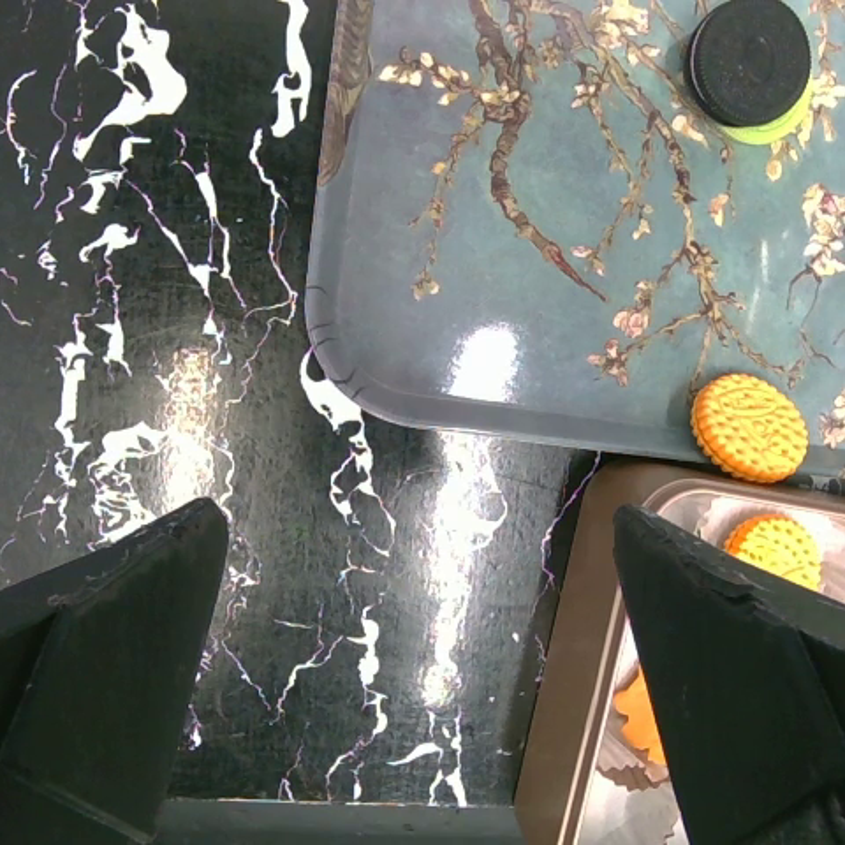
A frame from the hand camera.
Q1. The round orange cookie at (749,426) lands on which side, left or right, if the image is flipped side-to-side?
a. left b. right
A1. a.

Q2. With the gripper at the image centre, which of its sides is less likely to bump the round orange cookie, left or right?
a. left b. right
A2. a.

